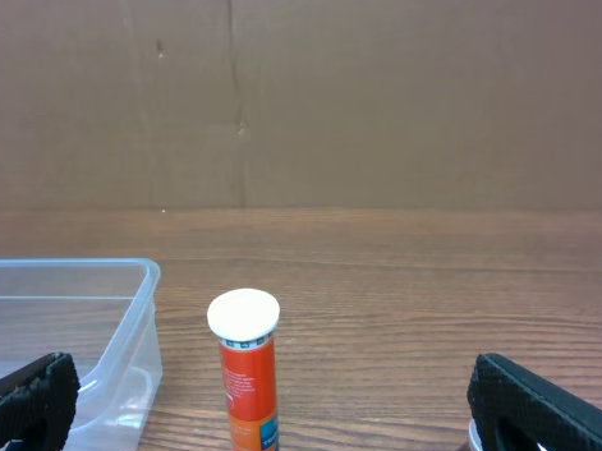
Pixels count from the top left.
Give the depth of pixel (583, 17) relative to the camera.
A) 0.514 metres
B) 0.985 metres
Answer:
A) 0.514 metres
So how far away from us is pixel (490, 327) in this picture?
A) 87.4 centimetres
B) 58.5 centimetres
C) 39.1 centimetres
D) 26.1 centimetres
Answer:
C) 39.1 centimetres
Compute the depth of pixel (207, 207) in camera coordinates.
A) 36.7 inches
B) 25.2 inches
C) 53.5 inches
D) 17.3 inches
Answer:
B) 25.2 inches
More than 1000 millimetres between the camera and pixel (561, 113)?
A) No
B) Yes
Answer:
A) No
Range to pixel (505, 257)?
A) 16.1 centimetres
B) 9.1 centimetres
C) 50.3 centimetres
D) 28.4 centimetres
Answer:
C) 50.3 centimetres
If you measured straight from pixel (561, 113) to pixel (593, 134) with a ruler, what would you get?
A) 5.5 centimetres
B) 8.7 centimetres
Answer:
A) 5.5 centimetres
